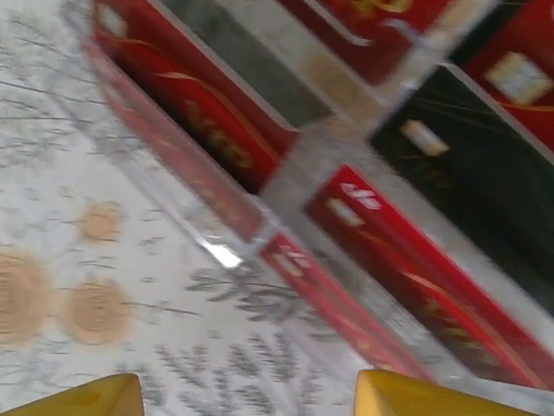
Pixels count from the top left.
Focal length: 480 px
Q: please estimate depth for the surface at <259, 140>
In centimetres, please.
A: about 14.0 centimetres
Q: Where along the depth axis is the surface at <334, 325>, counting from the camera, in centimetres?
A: about 18.8 centimetres
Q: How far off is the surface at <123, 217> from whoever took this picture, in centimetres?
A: about 20.1 centimetres
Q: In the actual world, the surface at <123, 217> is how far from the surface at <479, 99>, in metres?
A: about 0.146 metres
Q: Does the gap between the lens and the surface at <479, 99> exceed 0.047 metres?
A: yep
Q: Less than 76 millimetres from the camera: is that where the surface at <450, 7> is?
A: nope
